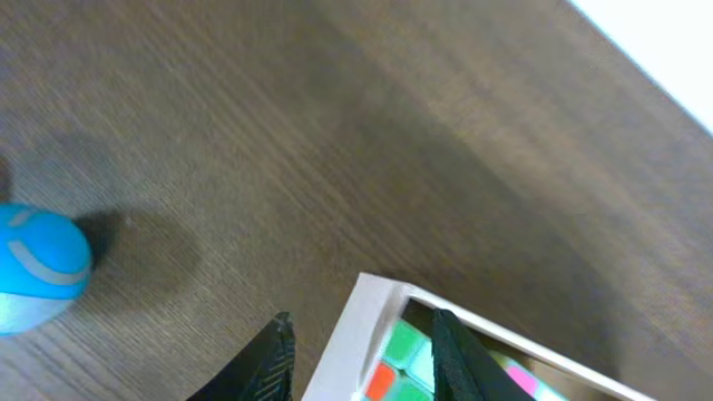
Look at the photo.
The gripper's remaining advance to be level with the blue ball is 63 mm.
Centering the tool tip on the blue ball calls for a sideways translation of 138 mm to the left.
